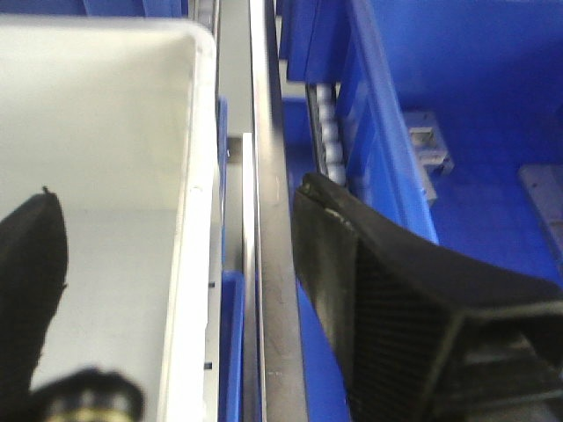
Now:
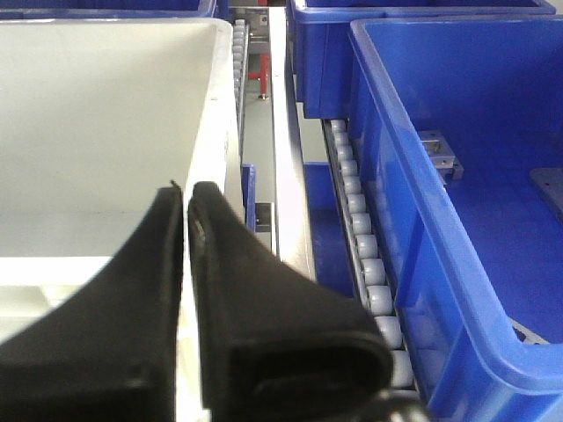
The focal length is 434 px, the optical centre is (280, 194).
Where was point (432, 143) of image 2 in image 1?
[424, 133]
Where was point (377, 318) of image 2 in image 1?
hidden
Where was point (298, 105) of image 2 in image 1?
[281, 66]
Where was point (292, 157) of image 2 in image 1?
[273, 140]
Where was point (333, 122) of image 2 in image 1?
[319, 88]
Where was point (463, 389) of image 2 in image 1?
out of view
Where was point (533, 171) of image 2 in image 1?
[523, 169]
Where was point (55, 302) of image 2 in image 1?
out of view
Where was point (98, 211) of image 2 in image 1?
hidden
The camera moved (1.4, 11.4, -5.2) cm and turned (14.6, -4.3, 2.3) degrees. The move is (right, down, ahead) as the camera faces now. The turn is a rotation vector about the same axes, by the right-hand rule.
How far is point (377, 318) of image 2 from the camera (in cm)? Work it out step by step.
Match in image 1: hidden, so can't triangulate
Depth ≈ 40.2 cm
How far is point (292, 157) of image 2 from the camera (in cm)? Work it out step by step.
Match in image 1: (273, 140)
Lens distortion: small
With the camera's turn undone = (273, 140) rotated by (-14.6, 4.3, -2.3) degrees = (306, 251)
Disparity in y = 251 - 157 = 94 px
Pixels from centre = 251 - 194 = 57 px
Depth = (focal length * move down - pixels from centre * move ahead) / disparity = (434 * 11.4 - 57 * (-5.2)) / 94 = (4947.6 - (-296.4)) / 94 = 5244 / 94 = 55.8 cm
